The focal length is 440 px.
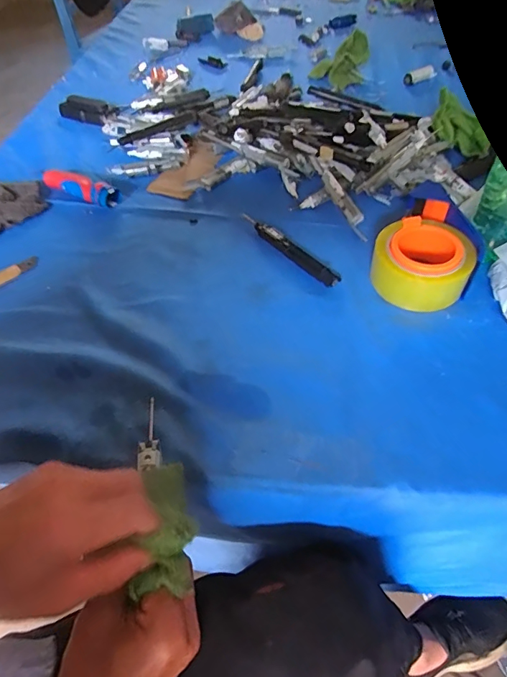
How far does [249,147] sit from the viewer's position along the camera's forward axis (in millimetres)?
634

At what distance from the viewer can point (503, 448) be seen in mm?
380

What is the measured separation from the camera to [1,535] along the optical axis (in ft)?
0.799

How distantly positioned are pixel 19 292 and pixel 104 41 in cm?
82.3

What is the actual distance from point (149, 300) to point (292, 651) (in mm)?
359

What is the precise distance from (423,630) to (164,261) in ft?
2.052

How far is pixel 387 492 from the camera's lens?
1.174ft

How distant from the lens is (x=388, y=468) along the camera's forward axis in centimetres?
36.8

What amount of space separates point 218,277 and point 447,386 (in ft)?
0.899

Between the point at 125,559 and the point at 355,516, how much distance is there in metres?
0.201

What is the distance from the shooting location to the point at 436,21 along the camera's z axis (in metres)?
1.053

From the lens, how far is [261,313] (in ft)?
1.575

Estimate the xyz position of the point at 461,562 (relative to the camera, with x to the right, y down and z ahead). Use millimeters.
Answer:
(224, 241, 473)

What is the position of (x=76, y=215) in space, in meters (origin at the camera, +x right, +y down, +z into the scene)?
(-0.245, -0.171, 0.608)

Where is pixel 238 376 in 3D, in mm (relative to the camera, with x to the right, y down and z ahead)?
(-14, 37, 430)

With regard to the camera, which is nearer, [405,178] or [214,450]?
[214,450]

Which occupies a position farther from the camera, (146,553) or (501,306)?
(501,306)

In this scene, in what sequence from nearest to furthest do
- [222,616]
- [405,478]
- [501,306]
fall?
[222,616] → [405,478] → [501,306]

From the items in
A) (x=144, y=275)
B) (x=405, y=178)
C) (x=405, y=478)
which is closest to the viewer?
(x=405, y=478)

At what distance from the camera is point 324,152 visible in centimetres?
61.0

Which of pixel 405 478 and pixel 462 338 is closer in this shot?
pixel 405 478

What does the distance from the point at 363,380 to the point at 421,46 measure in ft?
2.919

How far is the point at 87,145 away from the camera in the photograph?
742 mm
